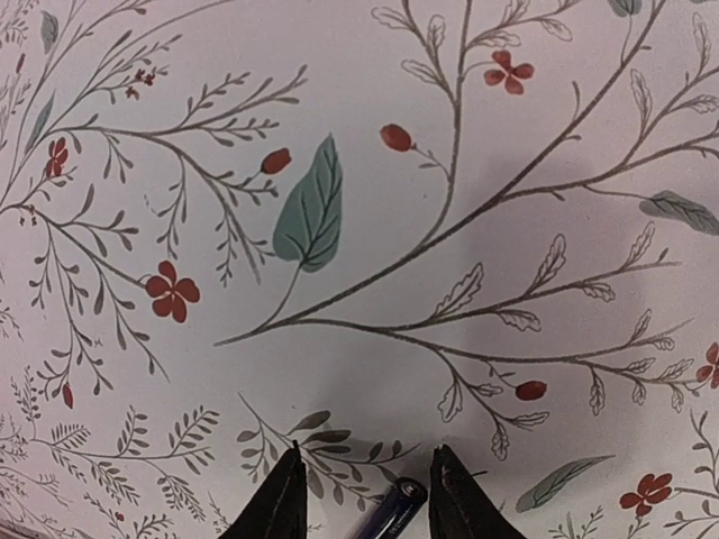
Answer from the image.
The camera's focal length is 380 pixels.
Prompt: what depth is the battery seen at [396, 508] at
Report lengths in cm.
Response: Approx. 9.4 centimetres

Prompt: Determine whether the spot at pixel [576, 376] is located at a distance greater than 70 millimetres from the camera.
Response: Yep

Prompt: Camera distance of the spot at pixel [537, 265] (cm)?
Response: Approx. 8.5 centimetres

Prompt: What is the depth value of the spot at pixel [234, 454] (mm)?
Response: Approx. 105 millimetres

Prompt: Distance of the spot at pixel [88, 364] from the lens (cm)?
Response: Approx. 11.4 centimetres

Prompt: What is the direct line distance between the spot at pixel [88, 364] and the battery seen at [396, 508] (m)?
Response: Approx. 0.117 metres

